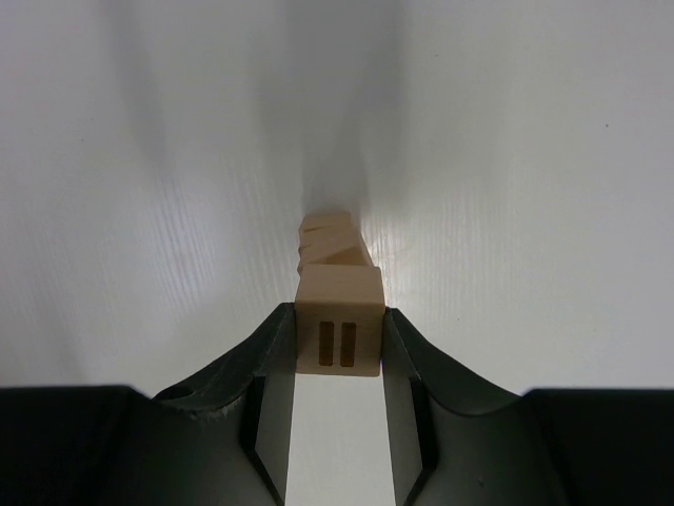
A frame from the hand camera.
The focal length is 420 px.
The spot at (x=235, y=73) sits 235 mm from the camera.
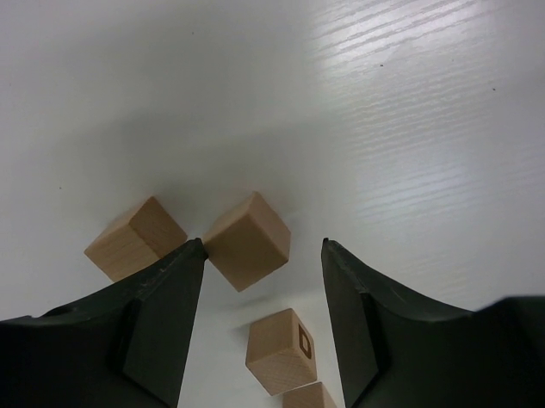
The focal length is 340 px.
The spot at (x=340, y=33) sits 139 mm from the camera.
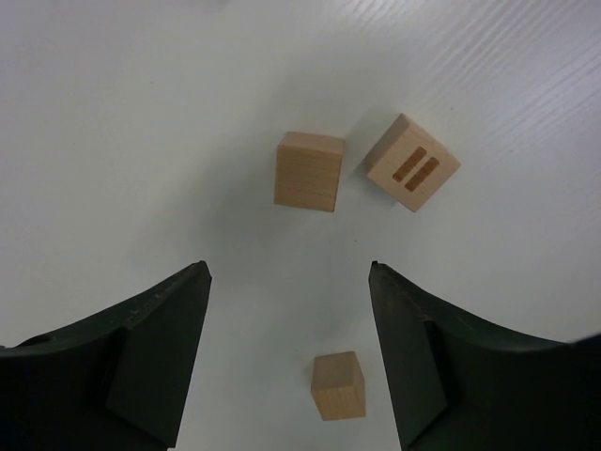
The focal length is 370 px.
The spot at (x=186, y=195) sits 215 mm from the camera.
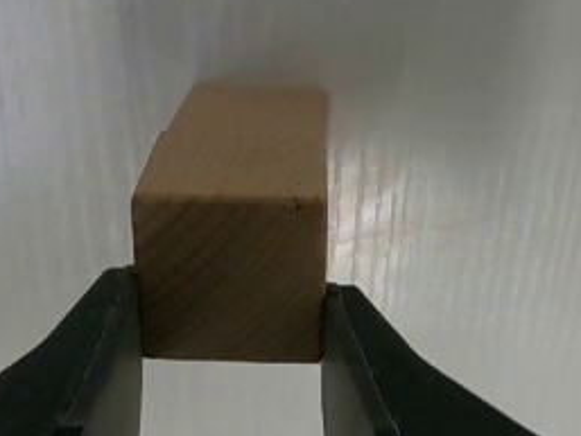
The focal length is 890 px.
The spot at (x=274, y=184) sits 133 mm from the camera.
